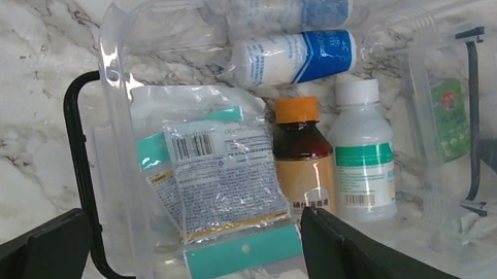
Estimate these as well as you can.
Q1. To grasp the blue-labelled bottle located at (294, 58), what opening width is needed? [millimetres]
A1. I'd say 32 millimetres.

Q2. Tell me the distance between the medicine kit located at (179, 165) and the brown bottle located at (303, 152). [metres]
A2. Roughly 0.082 metres.

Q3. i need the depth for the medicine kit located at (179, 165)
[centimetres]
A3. Somewhere near 25.0 centimetres.

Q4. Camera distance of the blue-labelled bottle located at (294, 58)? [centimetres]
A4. 26.5 centimetres.

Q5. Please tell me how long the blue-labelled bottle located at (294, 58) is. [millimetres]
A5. I'd guess 86 millimetres.

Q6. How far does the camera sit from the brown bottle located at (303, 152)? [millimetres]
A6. Its depth is about 266 millimetres.

